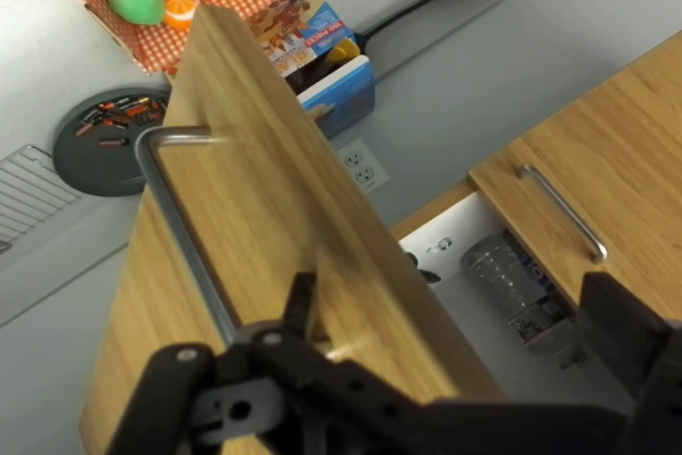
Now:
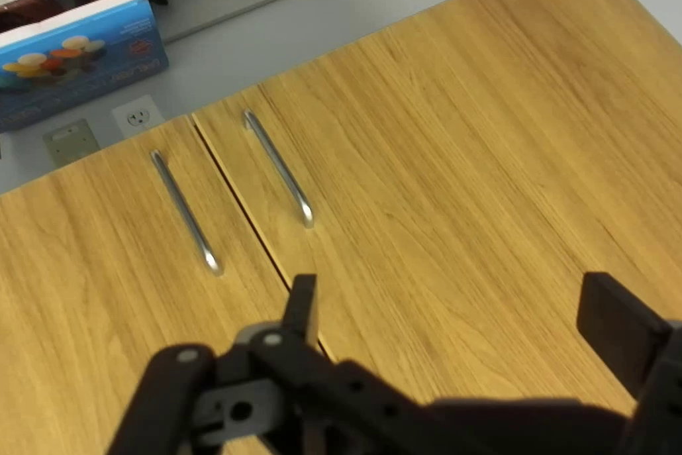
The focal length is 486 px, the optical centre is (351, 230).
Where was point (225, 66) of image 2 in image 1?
[422, 100]
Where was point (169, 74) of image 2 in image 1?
[377, 115]
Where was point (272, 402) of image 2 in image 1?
on the gripper
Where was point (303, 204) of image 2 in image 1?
[598, 243]
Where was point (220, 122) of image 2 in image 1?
[495, 175]
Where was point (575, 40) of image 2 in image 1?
out of view
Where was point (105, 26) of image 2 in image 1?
[339, 90]
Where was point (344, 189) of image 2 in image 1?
[625, 224]
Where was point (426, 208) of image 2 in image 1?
out of view
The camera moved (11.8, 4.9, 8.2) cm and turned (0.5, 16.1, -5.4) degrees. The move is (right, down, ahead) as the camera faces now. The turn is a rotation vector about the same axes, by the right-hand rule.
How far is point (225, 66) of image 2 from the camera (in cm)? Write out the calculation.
In image 1: (422, 100)
Lens distortion: small
Corrected for the turn = (422, 100) rotated by (-0.5, -16.1, 5.4) degrees = (296, 106)
Disparity in x = 296 - 225 = 71 px
Pixels from centre = 296 - 351 = -55 px
Depth = (focal length × move right - pixels from centre × move ahead) / disparity = (486 × 11.8 - (-55) × 8.2) / 71 = (5734.8 - (-451)) / 71 = 6185.8 / 71 = 87.1 cm
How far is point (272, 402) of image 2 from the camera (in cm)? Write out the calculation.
In image 1: it moves with the camera, so can't triangulate
Estimated depth ≈ 11.6 cm
